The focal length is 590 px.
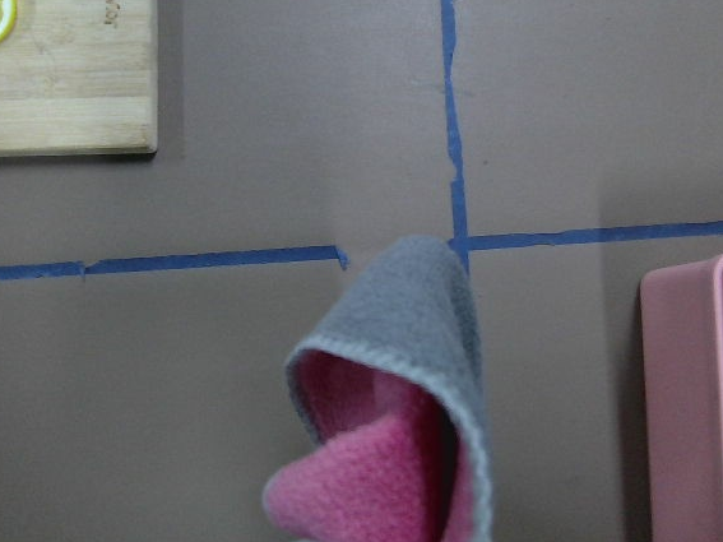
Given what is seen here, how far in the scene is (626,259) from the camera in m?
0.422

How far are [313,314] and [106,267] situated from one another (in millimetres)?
150

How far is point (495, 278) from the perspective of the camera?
0.421 meters

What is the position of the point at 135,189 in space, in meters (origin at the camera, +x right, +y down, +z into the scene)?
(-0.161, -0.058, 0.416)

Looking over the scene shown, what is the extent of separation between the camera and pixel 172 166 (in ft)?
1.367

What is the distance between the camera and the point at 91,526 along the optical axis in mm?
415

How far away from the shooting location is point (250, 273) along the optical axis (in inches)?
16.44

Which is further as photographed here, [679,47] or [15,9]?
[679,47]

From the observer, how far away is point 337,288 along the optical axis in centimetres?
41.9

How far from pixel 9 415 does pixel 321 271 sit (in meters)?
0.243

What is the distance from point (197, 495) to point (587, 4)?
0.448m

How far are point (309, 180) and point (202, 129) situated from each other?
3.34 inches

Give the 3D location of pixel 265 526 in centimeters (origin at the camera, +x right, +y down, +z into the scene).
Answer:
(-6.7, 17.9, 41.8)

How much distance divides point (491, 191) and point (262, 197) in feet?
0.537

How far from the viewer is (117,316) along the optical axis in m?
0.416

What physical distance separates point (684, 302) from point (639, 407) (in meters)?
0.103

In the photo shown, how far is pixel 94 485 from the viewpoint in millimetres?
415

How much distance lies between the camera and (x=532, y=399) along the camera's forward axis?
0.421 meters

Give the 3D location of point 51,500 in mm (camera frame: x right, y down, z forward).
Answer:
(-218, 161, 414)
